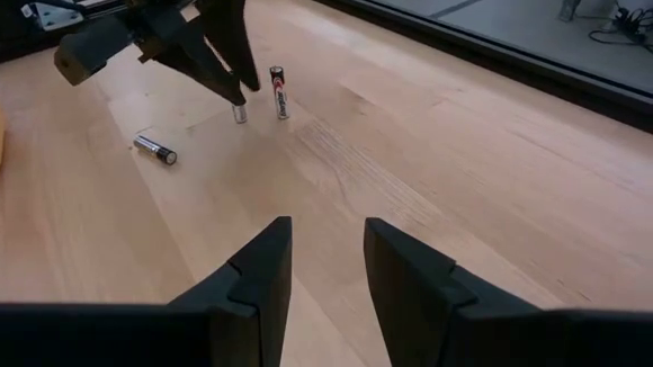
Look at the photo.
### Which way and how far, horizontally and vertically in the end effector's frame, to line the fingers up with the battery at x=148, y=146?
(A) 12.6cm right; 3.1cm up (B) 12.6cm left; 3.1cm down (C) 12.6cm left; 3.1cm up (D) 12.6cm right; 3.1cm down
B

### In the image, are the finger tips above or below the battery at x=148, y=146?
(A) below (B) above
A

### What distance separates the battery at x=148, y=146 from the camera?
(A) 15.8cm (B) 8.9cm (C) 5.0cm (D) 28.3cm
D

